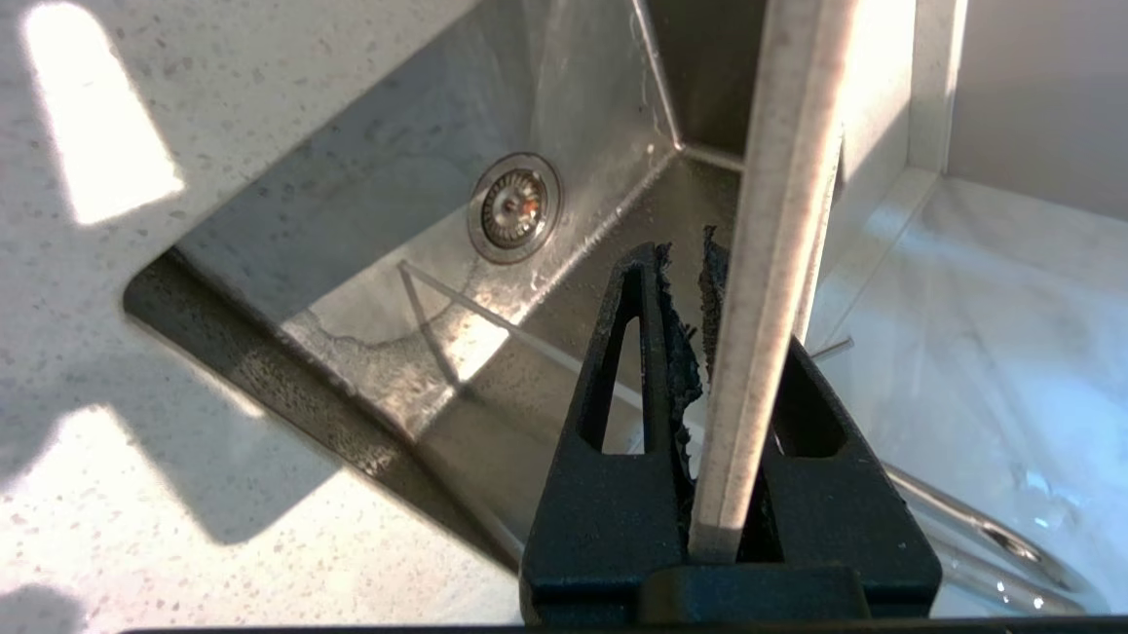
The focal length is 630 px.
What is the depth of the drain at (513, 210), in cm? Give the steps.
Real span: about 11.4 cm
Edge pixels: (490, 259), (538, 157)
Span in the image = sqrt((538 - 490)^2 + (259 - 157)^2) = 113 px
Depth = focal length * real span / span in the image = 630 * 11.4 / 113 = 63.6 cm
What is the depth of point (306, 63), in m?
0.240
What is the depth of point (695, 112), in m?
0.733
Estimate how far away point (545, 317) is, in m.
0.691
